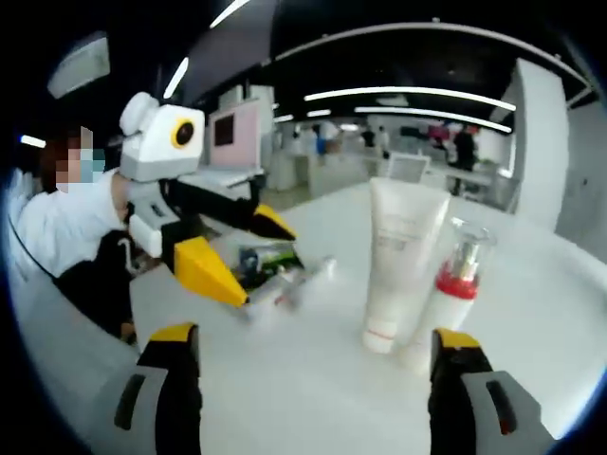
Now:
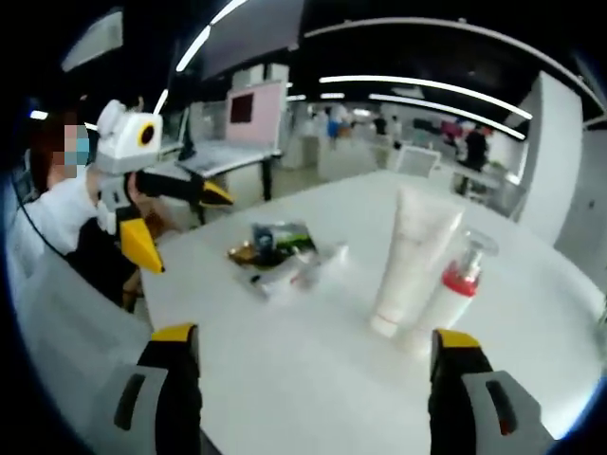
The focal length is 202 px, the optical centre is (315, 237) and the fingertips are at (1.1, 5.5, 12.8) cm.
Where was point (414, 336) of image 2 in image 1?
[412, 351]
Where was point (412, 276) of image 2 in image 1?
[400, 282]
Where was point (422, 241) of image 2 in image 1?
[407, 240]
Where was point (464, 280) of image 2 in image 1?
[461, 280]
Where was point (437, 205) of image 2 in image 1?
[419, 196]
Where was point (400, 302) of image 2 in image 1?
[392, 313]
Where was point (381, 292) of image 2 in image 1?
[369, 304]
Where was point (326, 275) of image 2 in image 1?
[313, 293]
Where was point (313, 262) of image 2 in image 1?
[298, 279]
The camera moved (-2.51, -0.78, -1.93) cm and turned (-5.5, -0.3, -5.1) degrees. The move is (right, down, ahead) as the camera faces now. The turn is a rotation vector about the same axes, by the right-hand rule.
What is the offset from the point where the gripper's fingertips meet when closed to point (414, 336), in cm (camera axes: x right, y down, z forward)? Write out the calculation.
Match in image 1: (412, 351)
Lens distortion: too large to triangulate
Depth ~ 18.9 cm
Right of the camera ~ 11.3 cm
Down from the camera ~ 11.4 cm
Offset = (right, down, depth) - fingertips = (11.3, 11.4, 18.9) - (1.1, 5.5, 12.8) = (10.2, 5.9, 6.1) cm
Between the fingers? no
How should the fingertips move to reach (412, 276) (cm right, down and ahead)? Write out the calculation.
Match in image 1: (400, 282)
Lens distortion: too large to triangulate
Depth ~ 17.6 cm
Right of the camera ~ 9.3 cm
Down from the camera ~ 3.8 cm
Offset = (right, down, depth) - fingertips = (9.3, 3.8, 17.6) - (1.1, 5.5, 12.8) = (8.2, -1.7, 4.8) cm
Between the fingers? no
